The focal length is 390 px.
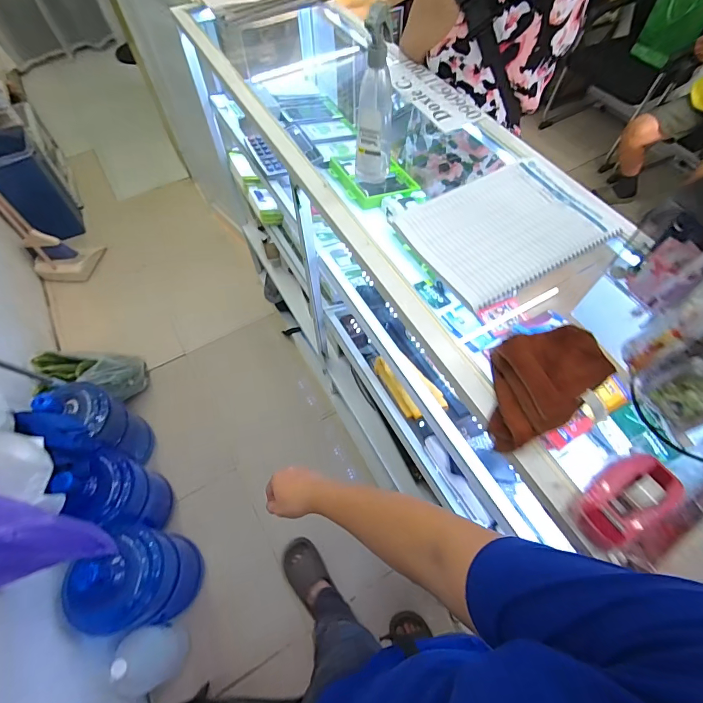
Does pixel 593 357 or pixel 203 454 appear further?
pixel 203 454

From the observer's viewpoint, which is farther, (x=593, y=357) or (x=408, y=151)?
(x=408, y=151)

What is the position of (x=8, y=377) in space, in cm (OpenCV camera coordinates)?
(-101.6, 7.7, 115.1)

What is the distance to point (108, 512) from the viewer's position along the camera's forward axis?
110.8cm

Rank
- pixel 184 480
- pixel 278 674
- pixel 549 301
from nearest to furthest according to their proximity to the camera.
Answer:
pixel 278 674
pixel 184 480
pixel 549 301

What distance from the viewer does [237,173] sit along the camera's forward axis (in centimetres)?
138.6

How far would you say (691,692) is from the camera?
0.162 metres

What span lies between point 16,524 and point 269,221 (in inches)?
38.79

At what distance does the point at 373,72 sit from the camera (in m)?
0.556

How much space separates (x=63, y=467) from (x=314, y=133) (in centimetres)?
119.4

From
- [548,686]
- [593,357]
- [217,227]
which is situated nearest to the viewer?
[548,686]

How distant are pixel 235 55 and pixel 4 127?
1.155 metres

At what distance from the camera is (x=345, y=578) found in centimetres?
132.2

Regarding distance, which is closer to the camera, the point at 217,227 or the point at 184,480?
the point at 184,480

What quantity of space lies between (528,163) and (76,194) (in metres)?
2.531

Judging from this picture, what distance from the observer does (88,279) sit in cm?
193.7

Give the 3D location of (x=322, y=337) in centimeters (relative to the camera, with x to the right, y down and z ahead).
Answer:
(-8.6, -4.2, 116.8)

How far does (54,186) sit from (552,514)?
2.472m

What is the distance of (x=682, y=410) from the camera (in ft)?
1.241

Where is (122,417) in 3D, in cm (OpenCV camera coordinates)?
(-79.9, 23.1, 135.5)

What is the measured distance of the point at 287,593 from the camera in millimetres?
1294

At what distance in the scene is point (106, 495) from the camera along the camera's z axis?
1.108 m

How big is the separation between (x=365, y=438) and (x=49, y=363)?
46.22 inches
